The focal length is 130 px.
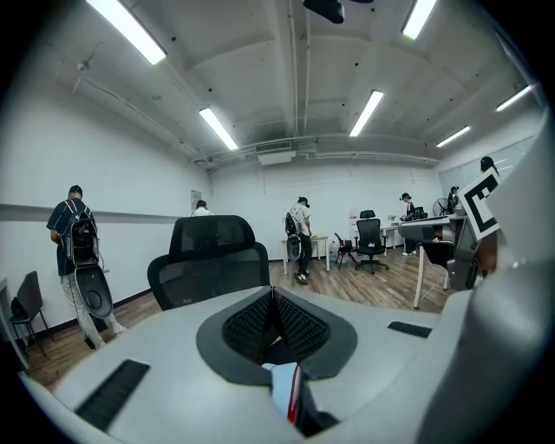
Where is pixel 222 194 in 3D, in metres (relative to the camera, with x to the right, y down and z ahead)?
(-1.672, -0.867, 3.933)

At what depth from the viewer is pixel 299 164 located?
144.12 inches

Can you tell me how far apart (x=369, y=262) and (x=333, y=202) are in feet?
6.15

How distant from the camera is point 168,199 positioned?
2395 mm

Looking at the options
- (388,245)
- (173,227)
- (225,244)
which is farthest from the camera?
(388,245)

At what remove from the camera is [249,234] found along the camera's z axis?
0.59 meters

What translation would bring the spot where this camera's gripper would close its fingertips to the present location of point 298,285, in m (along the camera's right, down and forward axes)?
(0.396, 1.051, 2.005)

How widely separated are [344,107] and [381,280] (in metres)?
3.76

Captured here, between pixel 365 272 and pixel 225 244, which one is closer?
pixel 225 244

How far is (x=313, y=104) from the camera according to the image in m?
2.27

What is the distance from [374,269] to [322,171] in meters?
2.88

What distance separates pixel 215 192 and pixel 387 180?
5477 mm

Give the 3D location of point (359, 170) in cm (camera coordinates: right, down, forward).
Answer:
(253.7, -156.2, 341.0)

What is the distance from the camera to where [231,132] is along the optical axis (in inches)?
108.72

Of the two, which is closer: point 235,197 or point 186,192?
point 186,192

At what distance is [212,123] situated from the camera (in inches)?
68.05

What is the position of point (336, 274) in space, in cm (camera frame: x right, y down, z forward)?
(120.0, 104.0, 235.4)

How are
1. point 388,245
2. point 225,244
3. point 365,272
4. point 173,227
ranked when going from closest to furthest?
point 225,244 < point 365,272 < point 173,227 < point 388,245

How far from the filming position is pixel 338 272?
2.41 meters

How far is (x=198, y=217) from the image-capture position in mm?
499

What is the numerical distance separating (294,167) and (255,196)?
1.44 meters

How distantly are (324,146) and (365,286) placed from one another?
3613 mm

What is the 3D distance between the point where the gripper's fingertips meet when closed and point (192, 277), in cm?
48.4

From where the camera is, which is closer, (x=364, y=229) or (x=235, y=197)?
(x=364, y=229)

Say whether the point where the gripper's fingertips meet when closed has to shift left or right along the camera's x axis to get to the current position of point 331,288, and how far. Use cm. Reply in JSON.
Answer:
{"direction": "right", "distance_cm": 88.5}

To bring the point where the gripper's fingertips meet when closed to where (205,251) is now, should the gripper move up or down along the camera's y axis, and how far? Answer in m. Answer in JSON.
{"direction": "down", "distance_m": 0.063}

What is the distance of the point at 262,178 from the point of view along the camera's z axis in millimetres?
3790
